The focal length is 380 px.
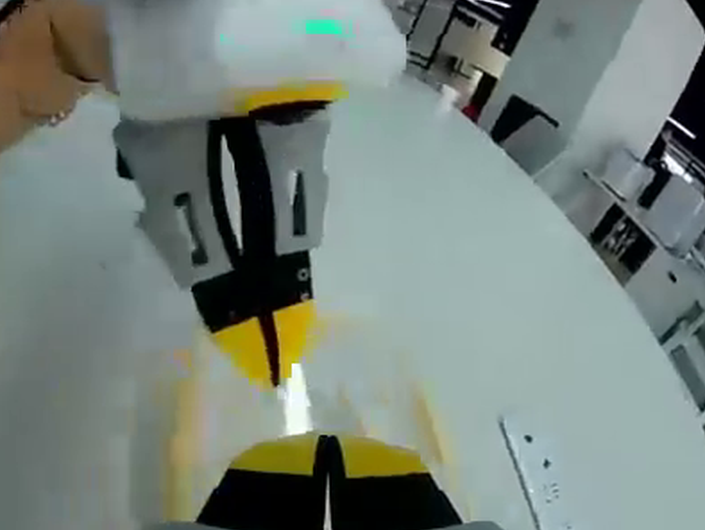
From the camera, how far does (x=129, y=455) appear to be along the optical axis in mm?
183

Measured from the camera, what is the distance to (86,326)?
0.760 ft

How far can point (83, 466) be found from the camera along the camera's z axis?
0.162 meters

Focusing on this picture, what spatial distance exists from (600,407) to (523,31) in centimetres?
351.8

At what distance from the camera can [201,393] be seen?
0.239m

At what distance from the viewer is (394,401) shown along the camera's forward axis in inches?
11.77

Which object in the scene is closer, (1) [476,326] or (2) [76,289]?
(2) [76,289]

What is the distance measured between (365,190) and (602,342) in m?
0.461

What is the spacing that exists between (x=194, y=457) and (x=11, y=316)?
18.3 centimetres

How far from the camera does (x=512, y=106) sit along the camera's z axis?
2531 mm

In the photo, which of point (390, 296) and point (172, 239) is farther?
point (390, 296)

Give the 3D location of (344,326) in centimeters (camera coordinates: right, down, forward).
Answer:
(-0.7, 5.6, 34.0)

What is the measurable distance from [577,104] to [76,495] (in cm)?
309.6

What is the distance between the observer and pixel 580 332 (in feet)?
1.684

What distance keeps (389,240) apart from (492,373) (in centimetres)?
20.7

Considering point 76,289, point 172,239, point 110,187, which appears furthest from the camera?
point 110,187

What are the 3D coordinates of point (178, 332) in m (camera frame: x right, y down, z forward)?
(-0.134, 0.052, 0.266)

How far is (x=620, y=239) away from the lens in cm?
354.3

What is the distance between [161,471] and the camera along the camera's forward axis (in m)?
0.186

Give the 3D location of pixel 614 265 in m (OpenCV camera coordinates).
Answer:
(2.866, 0.000, 3.408)

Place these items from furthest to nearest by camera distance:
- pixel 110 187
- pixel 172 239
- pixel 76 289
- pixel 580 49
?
1. pixel 580 49
2. pixel 110 187
3. pixel 76 289
4. pixel 172 239

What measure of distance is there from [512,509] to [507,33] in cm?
394.8

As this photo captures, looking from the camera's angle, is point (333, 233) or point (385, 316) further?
point (333, 233)
